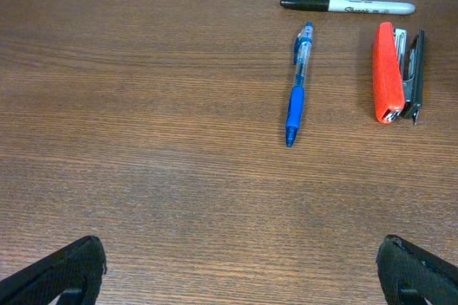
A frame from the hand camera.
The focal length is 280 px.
fingertips to the blue pen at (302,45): right 0.055 m, up 0.044 m, forward 0.213 m
fingertips to the orange stapler: right 0.123 m, up 0.023 m, forward 0.157 m
